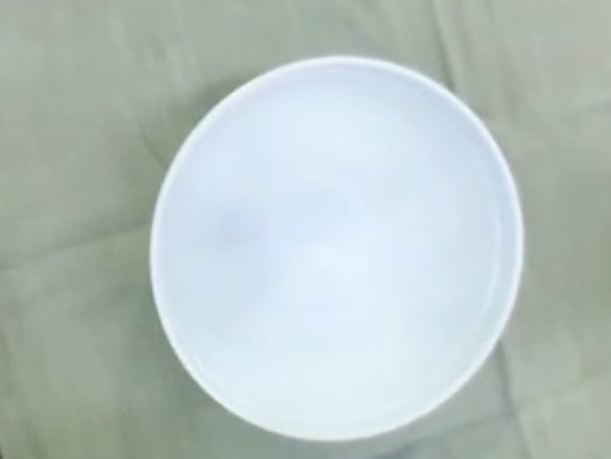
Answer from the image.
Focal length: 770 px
Distance of the surface at (87, 415) from camera < 200 mm? True or false?
=> False
how about the pale blue bowl located at (335, 248), is it farther than 520 mm from the camera
True or false?
=> False
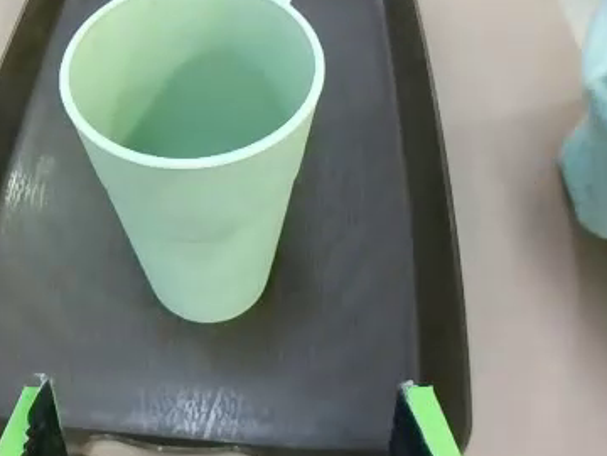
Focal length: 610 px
Distance of the sage green cup located at (193, 169) from camera < 100 mm? True or false?
=> False
how about the surface at (555, 27), is it farther than 800 mm from the camera
True or false?
=> False
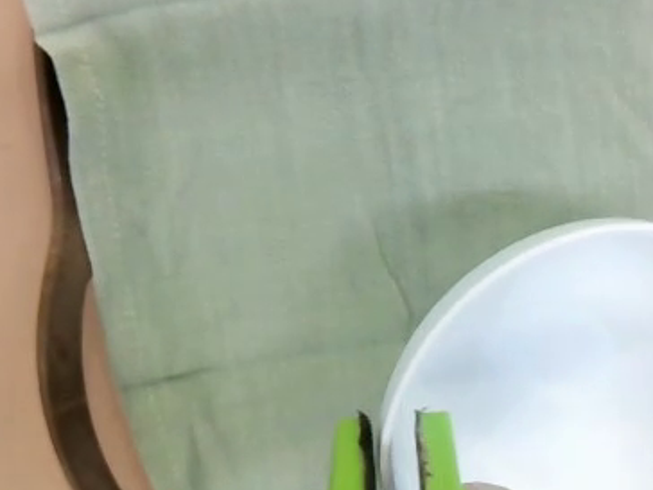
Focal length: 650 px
Distance of the pale blue bowl located at (610, 358) from camera < 370 mm? True or false?
=> True
how about the surface at (560, 24), is it farther than 300 mm from the camera
True or false?
=> False
